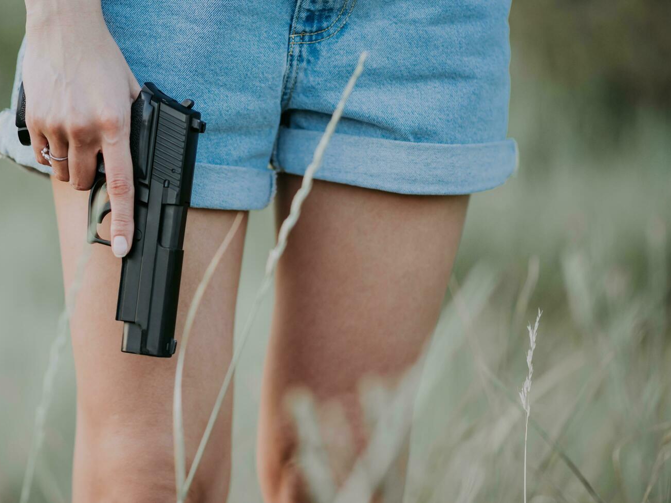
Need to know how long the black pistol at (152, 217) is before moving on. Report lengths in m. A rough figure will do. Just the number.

0.19

